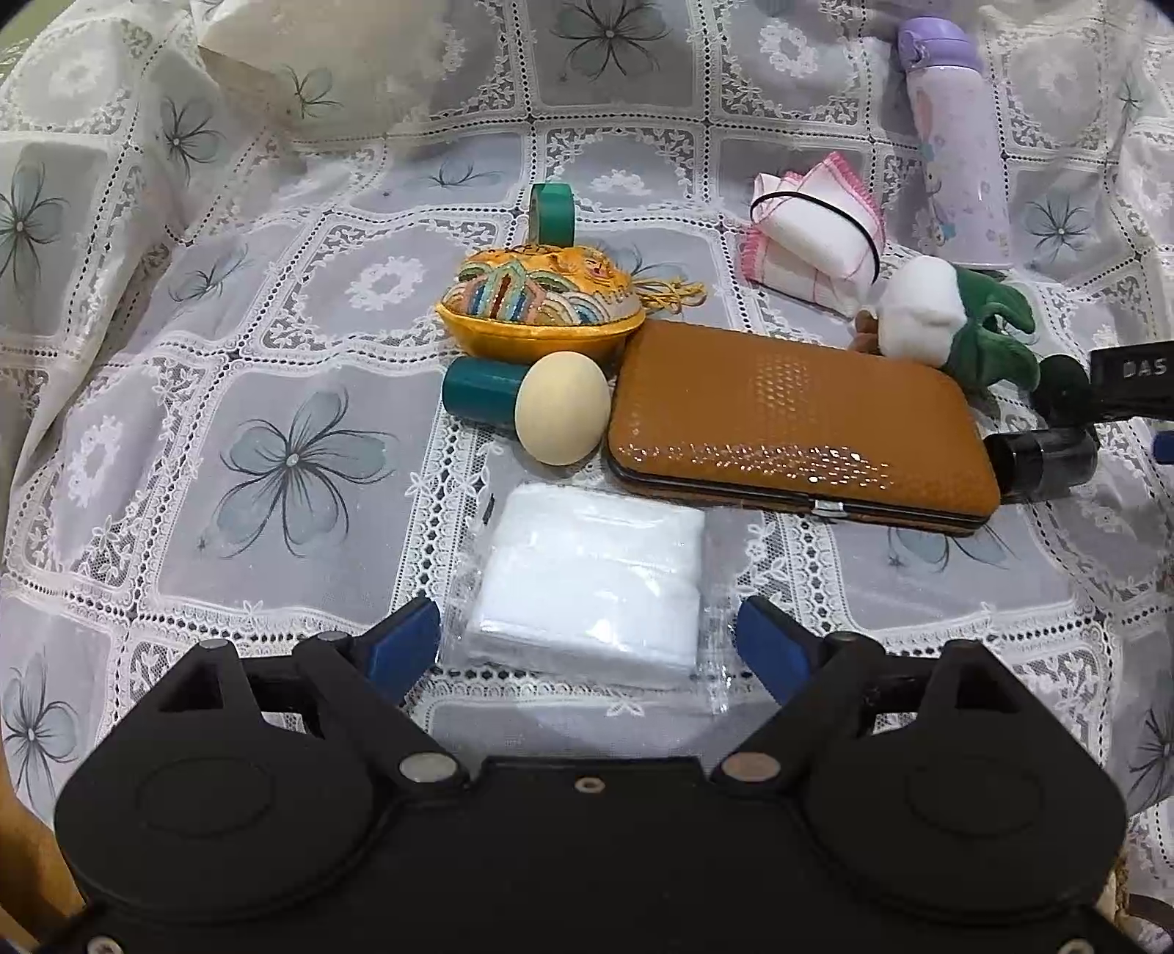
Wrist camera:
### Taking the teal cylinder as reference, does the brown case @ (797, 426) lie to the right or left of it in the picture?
right

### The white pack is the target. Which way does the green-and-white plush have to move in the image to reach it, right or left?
left

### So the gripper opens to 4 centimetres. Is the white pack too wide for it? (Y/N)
Y

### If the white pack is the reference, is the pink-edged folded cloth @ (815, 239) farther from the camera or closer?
farther

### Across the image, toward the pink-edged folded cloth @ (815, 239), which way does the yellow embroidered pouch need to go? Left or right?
right

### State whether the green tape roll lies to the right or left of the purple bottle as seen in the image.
left

